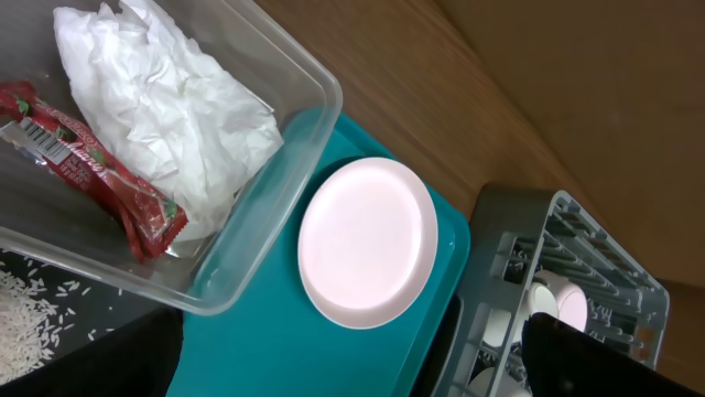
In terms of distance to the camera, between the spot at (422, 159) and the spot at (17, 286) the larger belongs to the spot at (422, 159).
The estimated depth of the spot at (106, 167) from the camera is 0.233 m.
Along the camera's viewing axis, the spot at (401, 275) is 0.443 m out.
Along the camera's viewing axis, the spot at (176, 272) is 0.306 m out.
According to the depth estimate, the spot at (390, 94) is 0.423 m from the camera.
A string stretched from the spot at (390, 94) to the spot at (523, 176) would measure 0.294 m.
